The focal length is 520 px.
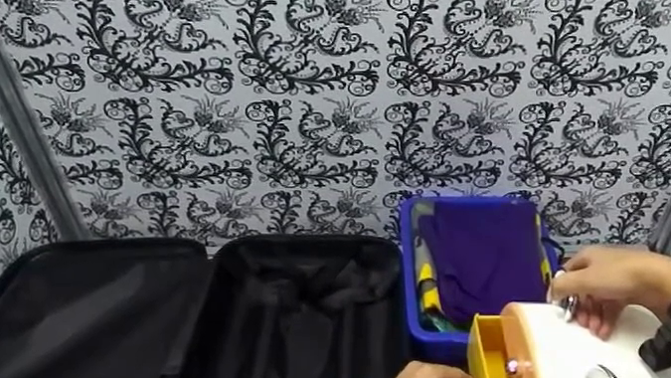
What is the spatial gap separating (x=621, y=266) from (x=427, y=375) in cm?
24.8

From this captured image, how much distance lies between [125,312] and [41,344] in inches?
4.55

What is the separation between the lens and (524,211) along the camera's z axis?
97.5 centimetres

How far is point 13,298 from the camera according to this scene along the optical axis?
2.917ft

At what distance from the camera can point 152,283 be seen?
2.904 ft

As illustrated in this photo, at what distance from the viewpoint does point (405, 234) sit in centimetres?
92.3

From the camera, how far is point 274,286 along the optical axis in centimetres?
93.0

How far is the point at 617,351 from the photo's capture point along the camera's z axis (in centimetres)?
53.7

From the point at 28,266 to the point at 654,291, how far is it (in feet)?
3.106

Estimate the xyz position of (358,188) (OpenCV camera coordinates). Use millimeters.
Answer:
(48, 0, 1016)

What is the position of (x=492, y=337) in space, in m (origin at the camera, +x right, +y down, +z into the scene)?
(0.210, 0.199, 0.668)

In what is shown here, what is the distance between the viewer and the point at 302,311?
91.9cm

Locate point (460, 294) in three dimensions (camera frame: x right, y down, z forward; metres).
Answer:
(0.197, 0.166, 0.791)

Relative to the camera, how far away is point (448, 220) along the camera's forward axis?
3.046ft

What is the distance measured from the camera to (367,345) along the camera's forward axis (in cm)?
83.7
